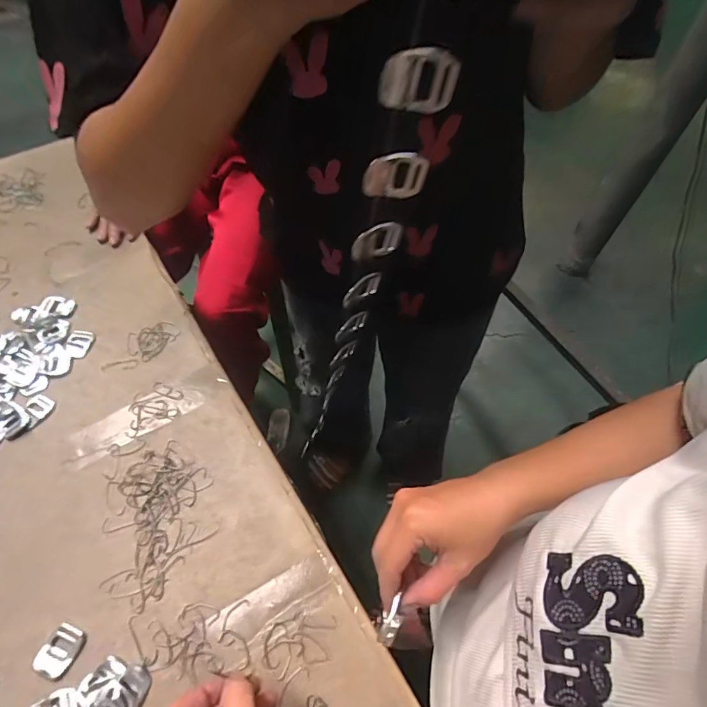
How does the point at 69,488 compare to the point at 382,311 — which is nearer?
the point at 69,488

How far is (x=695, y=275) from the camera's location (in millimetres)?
1560

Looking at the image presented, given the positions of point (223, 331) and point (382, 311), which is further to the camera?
point (223, 331)

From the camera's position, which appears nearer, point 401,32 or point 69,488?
point 401,32

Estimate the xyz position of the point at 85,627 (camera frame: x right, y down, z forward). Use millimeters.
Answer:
(-243, 248, 410)

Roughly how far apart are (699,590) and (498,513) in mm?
139

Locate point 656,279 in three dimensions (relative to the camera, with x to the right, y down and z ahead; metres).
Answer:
(1.009, -0.247, 1.508)

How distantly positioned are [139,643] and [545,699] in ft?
1.15

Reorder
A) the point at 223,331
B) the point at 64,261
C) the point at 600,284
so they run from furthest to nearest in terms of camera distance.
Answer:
the point at 600,284 → the point at 223,331 → the point at 64,261

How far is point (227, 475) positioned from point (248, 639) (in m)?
0.15

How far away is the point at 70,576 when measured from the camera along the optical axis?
433 mm

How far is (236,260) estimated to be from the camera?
76.8 centimetres

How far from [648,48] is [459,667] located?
51.5cm

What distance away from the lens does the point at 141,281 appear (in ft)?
2.03

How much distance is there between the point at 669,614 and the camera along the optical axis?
200 millimetres

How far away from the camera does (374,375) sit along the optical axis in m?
1.26

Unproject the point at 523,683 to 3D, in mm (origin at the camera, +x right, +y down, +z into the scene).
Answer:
(90, 174, 239)

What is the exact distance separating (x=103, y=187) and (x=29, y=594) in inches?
14.83

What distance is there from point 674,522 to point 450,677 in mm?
228

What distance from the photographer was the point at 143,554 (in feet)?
1.45

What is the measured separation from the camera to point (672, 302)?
157.2cm

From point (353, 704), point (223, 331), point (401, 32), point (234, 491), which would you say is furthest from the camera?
point (223, 331)

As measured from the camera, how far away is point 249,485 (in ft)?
1.57
